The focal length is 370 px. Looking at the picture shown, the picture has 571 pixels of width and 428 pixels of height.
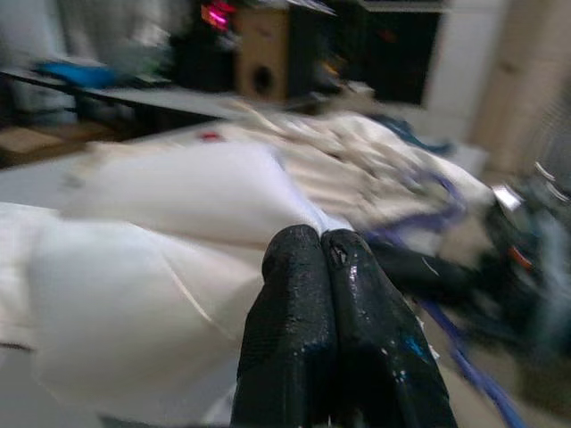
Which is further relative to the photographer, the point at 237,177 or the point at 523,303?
the point at 523,303

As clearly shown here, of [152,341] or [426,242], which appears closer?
[152,341]

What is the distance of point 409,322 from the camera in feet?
0.208

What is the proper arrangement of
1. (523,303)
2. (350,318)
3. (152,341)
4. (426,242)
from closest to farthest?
(350,318), (152,341), (523,303), (426,242)

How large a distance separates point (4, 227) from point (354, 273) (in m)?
0.520

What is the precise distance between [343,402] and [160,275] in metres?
0.069

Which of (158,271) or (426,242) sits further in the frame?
(426,242)

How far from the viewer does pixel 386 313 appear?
6.3 cm

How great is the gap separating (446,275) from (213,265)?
0.173 m

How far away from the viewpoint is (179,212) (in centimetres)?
12.5

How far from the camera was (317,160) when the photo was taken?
0.564 meters

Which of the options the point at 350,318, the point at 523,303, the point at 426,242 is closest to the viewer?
the point at 350,318

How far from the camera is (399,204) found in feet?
1.741

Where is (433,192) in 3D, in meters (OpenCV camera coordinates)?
(0.216, -0.036, 0.538)

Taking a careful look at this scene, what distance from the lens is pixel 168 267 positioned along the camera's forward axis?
11.1cm

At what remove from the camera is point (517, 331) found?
0.206 metres

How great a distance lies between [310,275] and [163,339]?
0.186ft

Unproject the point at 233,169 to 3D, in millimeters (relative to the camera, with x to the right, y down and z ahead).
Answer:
(-19, -16, 127)

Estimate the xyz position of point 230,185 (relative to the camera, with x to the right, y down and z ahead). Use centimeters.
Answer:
(-1.9, -1.0, 12.1)

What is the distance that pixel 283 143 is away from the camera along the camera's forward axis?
60.2 cm

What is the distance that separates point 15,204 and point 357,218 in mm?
476

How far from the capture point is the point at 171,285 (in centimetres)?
10.7

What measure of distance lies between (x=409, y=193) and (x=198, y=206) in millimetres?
476
